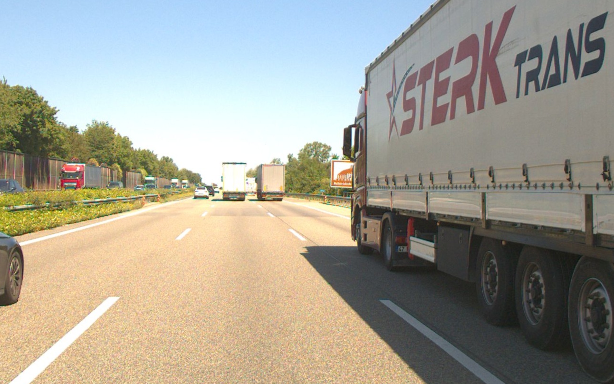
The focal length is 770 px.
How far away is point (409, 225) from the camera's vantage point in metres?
13.1

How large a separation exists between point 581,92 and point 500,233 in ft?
9.09

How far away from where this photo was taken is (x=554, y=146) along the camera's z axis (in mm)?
7062

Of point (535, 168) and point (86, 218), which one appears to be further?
point (86, 218)

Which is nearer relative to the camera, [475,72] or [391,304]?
[475,72]

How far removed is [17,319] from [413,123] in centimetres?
690

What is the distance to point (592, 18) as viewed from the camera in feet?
20.6

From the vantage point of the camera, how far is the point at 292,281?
12587mm

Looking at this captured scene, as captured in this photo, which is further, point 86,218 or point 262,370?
point 86,218

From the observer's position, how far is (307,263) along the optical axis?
51.4 ft

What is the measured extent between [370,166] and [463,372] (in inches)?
420

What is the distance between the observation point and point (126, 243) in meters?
20.1

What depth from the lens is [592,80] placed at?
6319mm

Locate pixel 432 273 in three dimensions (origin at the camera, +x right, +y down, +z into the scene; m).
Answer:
(2.17, 1.34, 13.47)

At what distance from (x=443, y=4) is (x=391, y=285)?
13.9ft

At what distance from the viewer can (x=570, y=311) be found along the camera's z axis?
6.98 m

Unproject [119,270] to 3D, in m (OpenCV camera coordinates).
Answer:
(-3.46, 1.38, 13.97)

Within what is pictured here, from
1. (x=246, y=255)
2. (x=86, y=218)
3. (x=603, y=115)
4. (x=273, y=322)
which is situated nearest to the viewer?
(x=603, y=115)

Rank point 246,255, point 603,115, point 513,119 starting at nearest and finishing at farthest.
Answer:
point 603,115
point 513,119
point 246,255

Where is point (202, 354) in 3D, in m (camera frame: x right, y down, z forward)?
(-0.96, 1.43, 7.02)

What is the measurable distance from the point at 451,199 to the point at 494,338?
2620 mm

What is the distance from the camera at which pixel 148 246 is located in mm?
19267

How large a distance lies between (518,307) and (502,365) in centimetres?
156
